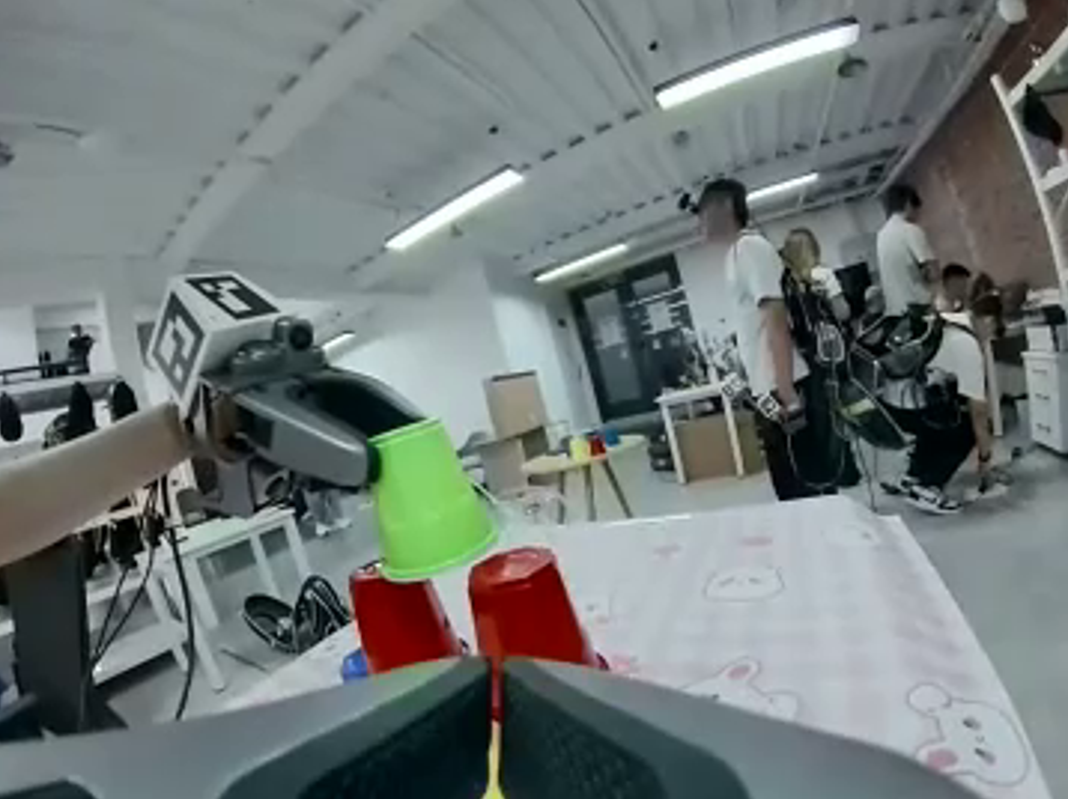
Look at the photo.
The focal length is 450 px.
* **width of the green plastic cup @ x=431, y=517 in scene:** 5.3 centimeters
* **the green plastic cup @ x=431, y=517 long side:** 7.8 centimeters
